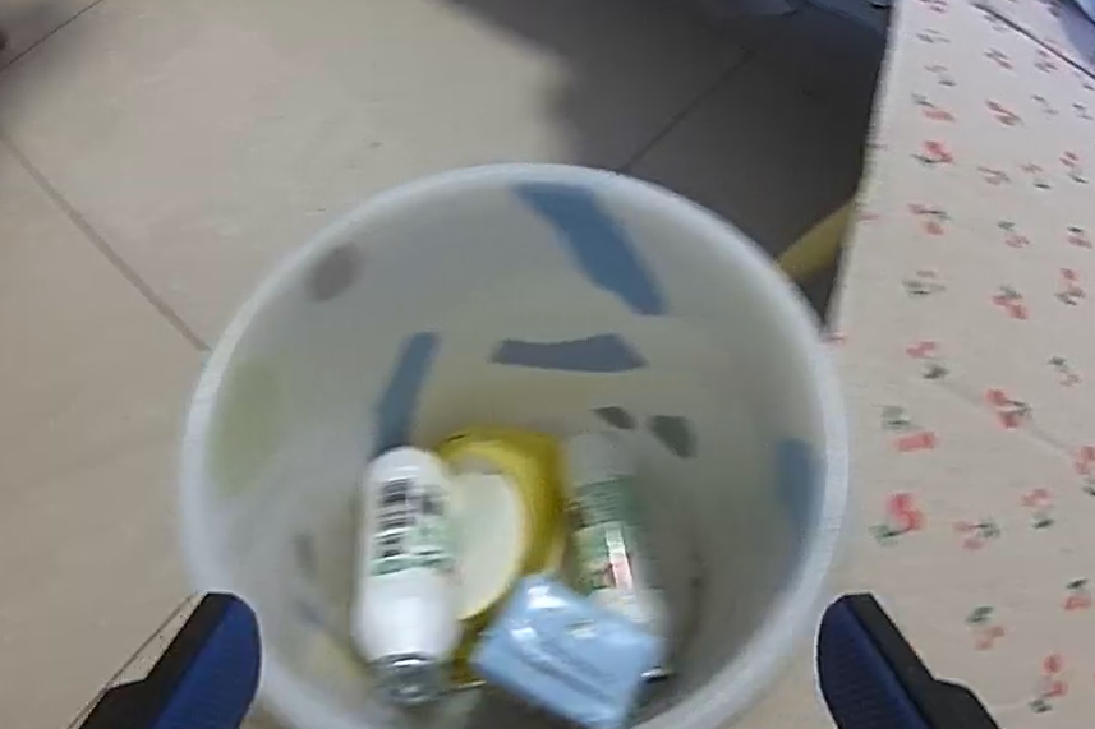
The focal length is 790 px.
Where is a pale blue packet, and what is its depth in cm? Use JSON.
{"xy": [570, 655], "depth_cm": 23.2}
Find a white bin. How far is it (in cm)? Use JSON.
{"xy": [263, 361], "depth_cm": 23.6}
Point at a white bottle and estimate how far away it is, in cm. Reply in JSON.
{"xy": [404, 566], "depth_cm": 27.6}
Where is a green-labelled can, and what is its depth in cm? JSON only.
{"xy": [608, 527], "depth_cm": 34.4}
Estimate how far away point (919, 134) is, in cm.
28.0
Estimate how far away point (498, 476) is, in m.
0.325
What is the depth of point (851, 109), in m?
0.735
